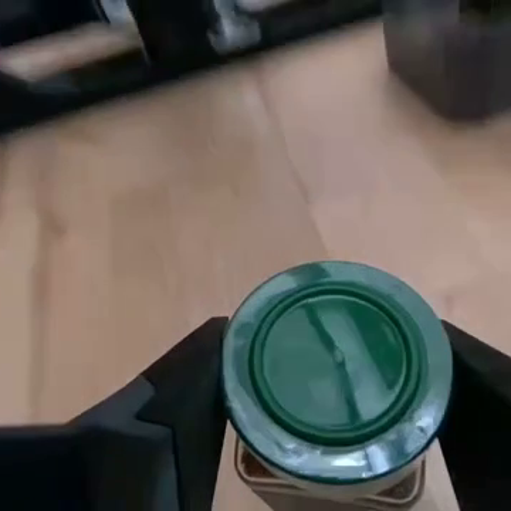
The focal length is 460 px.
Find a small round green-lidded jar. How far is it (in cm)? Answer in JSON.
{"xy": [337, 355], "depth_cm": 8.8}
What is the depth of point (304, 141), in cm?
36.0
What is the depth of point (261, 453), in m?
0.080
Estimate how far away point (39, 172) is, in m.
0.400
